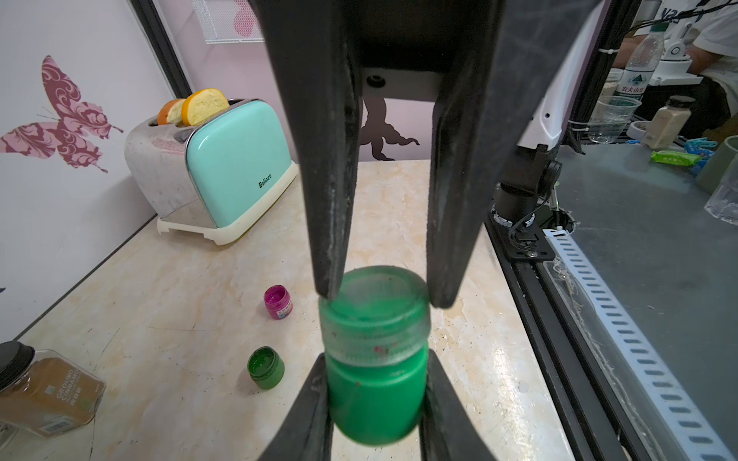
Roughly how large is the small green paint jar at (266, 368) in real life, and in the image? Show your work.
True size ≈ 4.3 cm
Edges: (252, 352), (278, 382)
Size in the image = √((278 - 252)² + (382 - 352)²) = 40 px
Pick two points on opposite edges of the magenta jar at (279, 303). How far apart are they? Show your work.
True size ≈ 4.4 cm
Edges: (271, 287), (285, 316)
Size in the image = √((285 - 271)² + (316 - 287)²) = 32 px
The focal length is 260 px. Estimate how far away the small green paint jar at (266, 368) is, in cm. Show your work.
Distance from the camera = focal length × true size / size in the image = 260 × 4.3 / 40 = 27.9 cm
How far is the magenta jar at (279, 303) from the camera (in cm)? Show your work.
Distance from the camera = focal length × true size / size in the image = 260 × 4.4 / 32 = 35.8 cm
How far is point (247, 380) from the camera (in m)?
0.305
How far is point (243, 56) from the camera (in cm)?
64.7
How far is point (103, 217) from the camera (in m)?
0.521
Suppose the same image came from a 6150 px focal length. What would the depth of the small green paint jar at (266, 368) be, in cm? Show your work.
Distance from the camera = focal length × true size / size in the image = 6150 × 4.3 / 40 = 661.1 cm
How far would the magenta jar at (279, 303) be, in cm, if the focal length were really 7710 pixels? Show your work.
Distance from the camera = focal length × true size / size in the image = 7710 × 4.4 / 32 = 1060.1 cm
